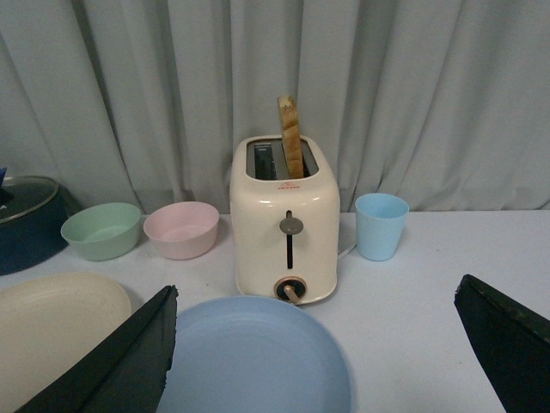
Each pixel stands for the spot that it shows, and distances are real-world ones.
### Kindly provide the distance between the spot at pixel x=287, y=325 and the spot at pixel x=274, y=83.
Just about 32.6 cm.

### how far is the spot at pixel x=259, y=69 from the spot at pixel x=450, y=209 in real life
Somewhere around 42.7 cm.

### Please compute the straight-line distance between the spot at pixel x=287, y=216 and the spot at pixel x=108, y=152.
Looks like 35.8 cm.

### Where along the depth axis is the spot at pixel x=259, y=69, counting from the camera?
That's 47.2 cm.

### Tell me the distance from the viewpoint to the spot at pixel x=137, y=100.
That's 51.0 cm.

